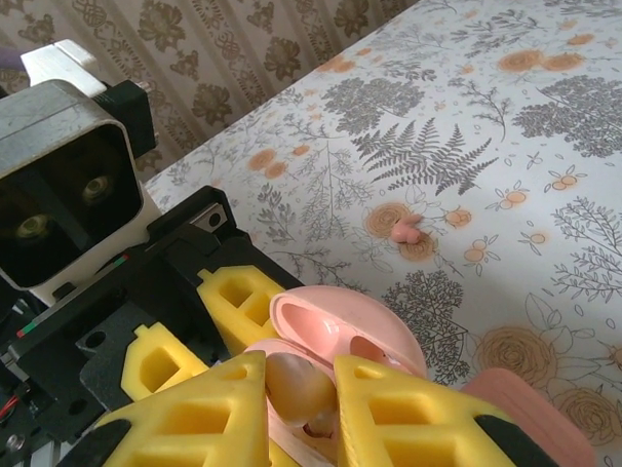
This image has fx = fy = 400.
<question>Please give the three-axis offset from the jaws to the charging case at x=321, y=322.</question>
<answer>right: 6 millimeters, up: 2 millimeters, forward: 16 millimeters</answer>
